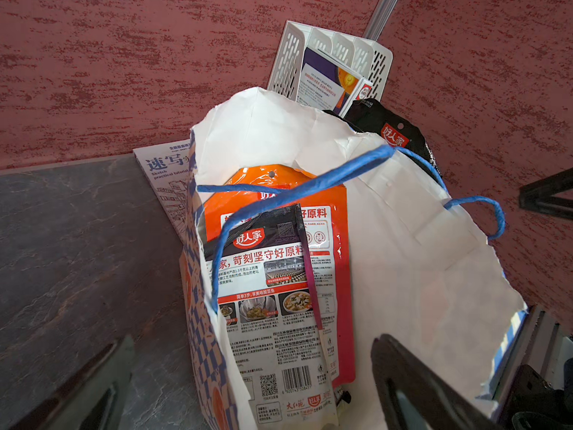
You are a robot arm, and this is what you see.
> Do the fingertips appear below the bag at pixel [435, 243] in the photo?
yes
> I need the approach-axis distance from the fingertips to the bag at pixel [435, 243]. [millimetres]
145
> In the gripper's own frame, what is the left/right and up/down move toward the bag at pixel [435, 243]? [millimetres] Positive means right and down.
[+185, +55]
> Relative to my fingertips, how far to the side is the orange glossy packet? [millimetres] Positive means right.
+99
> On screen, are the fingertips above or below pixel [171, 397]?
above
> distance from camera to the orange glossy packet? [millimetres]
338
